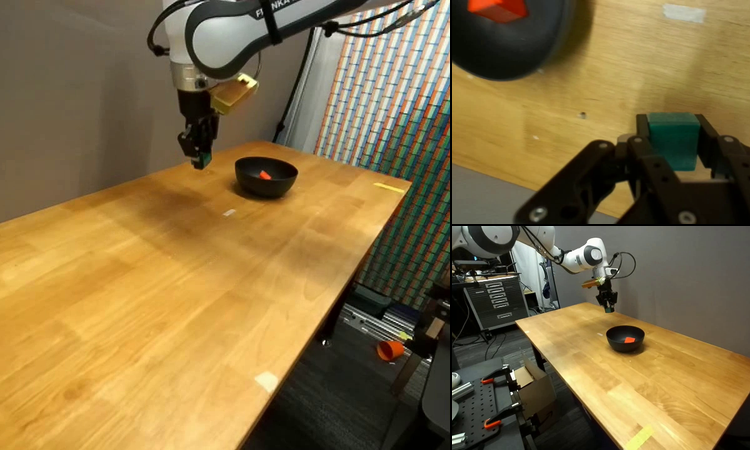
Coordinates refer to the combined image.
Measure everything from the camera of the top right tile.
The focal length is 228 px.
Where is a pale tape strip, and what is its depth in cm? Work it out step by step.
Location: (684, 12)
Endpoints: (663, 10), (704, 16)
Size in the image = sqrt((704 - 663)^2 + (16 - 10)^2) = 41 px
Physical size: about 4.1 cm
Depth = focal length * physical size / size in the image = 228 * 4.1 / 41 = 22.8 cm
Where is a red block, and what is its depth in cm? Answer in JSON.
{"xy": [505, 12], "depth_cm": 23.8}
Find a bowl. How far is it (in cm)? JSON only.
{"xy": [515, 59], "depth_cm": 25.8}
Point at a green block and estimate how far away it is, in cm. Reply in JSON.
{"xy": [675, 143], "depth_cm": 14.9}
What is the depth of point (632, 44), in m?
0.251
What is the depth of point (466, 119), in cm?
34.6
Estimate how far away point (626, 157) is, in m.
0.118
